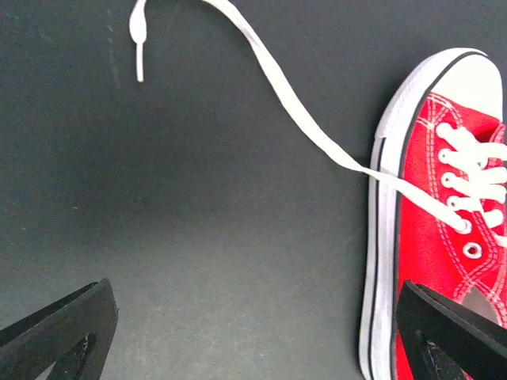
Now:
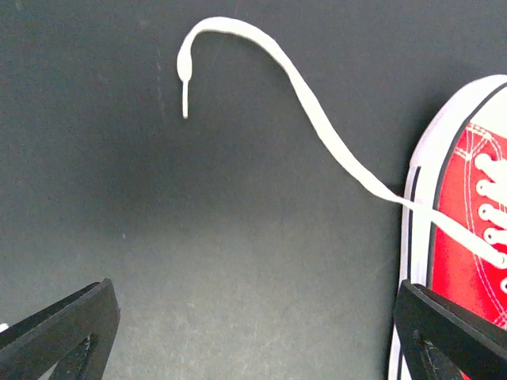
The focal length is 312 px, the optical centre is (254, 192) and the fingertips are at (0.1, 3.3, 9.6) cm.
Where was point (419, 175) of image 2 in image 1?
[384, 146]
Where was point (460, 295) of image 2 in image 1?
[426, 262]
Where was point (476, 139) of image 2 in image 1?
[437, 108]
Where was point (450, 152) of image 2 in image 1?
[413, 121]
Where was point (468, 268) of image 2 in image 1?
[433, 235]
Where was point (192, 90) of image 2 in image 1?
[147, 53]
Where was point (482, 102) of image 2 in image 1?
[443, 72]
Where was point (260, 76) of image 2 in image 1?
[219, 41]
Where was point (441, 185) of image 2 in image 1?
[405, 154]
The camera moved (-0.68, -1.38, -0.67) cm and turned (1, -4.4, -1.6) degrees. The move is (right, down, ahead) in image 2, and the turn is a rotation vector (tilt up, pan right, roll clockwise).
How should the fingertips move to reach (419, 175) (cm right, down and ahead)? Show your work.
Match in image 1: (384, 146)
Lens distortion: small
With the camera's turn undone = (384, 146) rotated by (-1, 4.4, 1.6) degrees = (414, 154)
Disparity in y = 154 − 175 = -21 px
Pixels from centre = 154 − 192 = -38 px
Depth = (focal length × move down − pixels from centre × move ahead) ÷ disparity = (312 × (-1.38) − (-38) × (-0.67)) ÷ (-21) = (-430.56 − 25.46) ÷ (-21) = -456.02 ÷ (-21) = 21.7 cm
Right of the camera = (x − centre x) × depth ÷ focal length = (419 − 254) × 21.7 ÷ 312 = 11.5 cm
Down from the camera = (y − centre y) × depth ÷ focal length = (175 − 192) × 21.7 ÷ 312 = -1.2 cm
Offset = (right, down, depth) − fingertips = (11.5, -1.2, 21.7) − (0.1, 3.3, 9.6) = (11.4, -4.5, 12.1) cm
If I closed now, would that point be between the fingertips? no
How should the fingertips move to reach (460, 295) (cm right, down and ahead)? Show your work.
Match in image 1: (426, 262)
Lens distortion: small, but the shift is too small to rely on once the turn is undone
Depth ≈ 19.2 cm
Right of the camera ≈ 12.9 cm
Down from the camera ≈ 6.4 cm
Offset = (right, down, depth) − fingertips = (12.9, 6.4, 19.2) − (0.1, 3.3, 9.6) = (12.8, 3.1, 9.6) cm
If I closed now, would that point be between the fingertips? no
